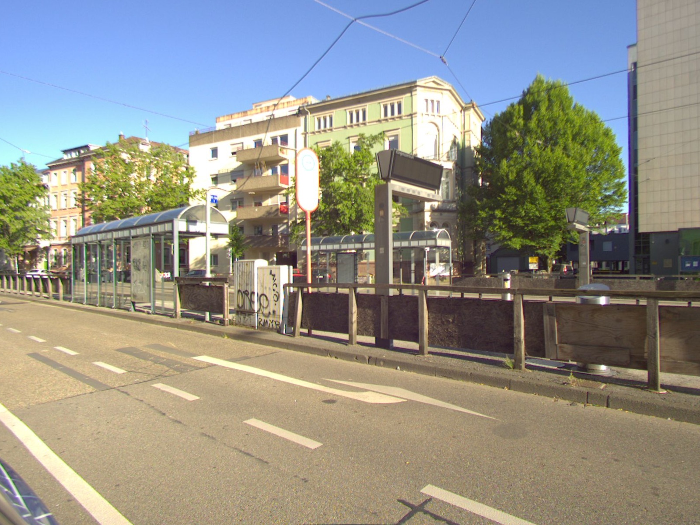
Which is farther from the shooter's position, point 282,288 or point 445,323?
point 282,288

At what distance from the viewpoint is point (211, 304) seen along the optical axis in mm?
10277

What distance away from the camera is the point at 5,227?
5622 cm

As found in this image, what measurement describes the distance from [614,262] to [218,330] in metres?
83.4

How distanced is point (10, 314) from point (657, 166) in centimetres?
4000

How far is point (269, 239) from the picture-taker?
40.7 m

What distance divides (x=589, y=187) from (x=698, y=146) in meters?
8.94

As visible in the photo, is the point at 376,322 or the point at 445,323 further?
the point at 376,322

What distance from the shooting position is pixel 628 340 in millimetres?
4737

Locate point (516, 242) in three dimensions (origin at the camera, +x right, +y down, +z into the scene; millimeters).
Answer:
(11305, -1314, 29433)

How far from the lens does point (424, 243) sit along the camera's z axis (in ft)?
61.6

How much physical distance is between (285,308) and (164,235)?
19.3 ft

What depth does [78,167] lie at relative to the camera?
191 feet

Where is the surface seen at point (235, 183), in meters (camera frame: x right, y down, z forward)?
(-11.15, -7.50, 42.70)

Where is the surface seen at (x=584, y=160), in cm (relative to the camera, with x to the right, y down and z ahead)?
(1520, -640, 2814)

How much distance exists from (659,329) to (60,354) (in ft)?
28.6

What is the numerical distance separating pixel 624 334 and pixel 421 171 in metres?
4.21

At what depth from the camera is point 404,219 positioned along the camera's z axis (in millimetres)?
35947

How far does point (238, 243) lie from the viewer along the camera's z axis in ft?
128

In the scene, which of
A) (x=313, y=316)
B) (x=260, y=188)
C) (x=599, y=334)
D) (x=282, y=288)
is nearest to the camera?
(x=599, y=334)

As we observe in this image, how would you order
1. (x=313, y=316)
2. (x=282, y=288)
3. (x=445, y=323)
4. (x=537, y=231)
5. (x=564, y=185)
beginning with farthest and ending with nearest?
1. (x=537, y=231)
2. (x=564, y=185)
3. (x=282, y=288)
4. (x=313, y=316)
5. (x=445, y=323)

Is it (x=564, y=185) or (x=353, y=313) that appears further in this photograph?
(x=564, y=185)

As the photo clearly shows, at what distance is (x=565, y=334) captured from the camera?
5144 mm
